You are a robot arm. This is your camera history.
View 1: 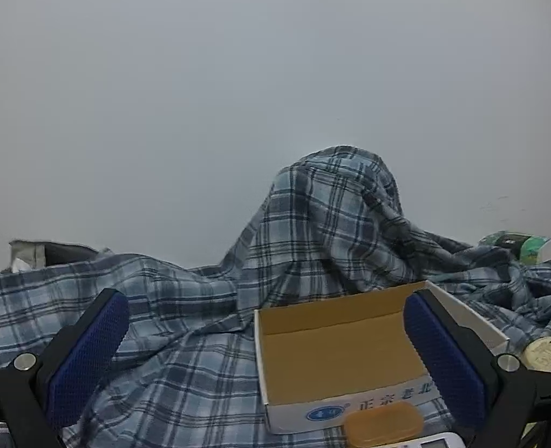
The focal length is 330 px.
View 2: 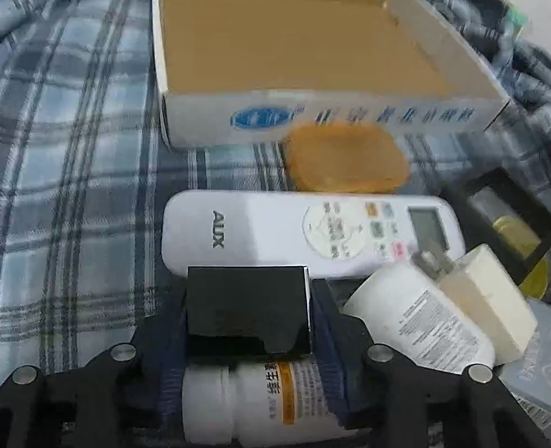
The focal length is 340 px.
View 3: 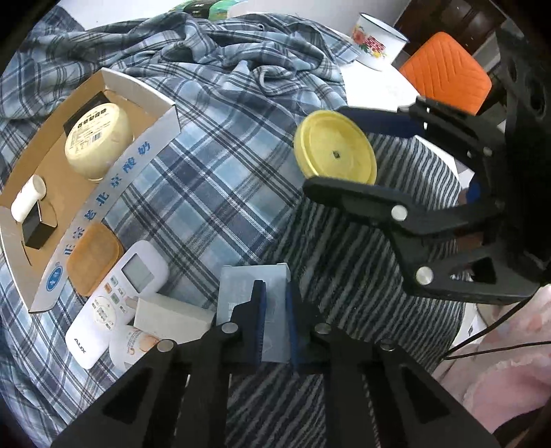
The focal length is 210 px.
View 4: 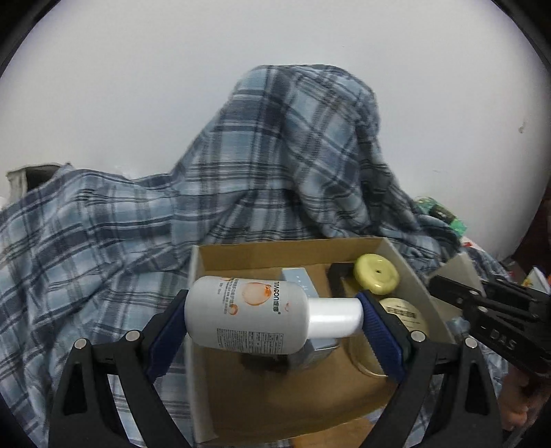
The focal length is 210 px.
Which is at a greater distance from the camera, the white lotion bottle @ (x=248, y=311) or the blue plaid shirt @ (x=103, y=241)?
The blue plaid shirt
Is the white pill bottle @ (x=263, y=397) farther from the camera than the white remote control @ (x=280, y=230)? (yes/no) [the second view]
No
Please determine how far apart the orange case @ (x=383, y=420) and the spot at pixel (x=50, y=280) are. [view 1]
About 15.5 inches
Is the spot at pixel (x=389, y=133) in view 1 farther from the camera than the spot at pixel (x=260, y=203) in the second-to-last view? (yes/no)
Yes
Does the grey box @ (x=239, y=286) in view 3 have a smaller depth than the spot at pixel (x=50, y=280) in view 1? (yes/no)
Yes
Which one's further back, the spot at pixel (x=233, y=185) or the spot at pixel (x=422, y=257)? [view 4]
The spot at pixel (x=422, y=257)
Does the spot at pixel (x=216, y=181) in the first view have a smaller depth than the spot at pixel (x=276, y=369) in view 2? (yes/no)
No
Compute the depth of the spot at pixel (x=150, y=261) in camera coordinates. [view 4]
About 7.4 inches
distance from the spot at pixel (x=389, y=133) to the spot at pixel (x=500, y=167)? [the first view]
About 11.4 inches
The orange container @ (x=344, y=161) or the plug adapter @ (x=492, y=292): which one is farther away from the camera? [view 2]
The orange container
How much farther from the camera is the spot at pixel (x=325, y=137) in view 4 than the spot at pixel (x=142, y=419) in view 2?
4.5 inches
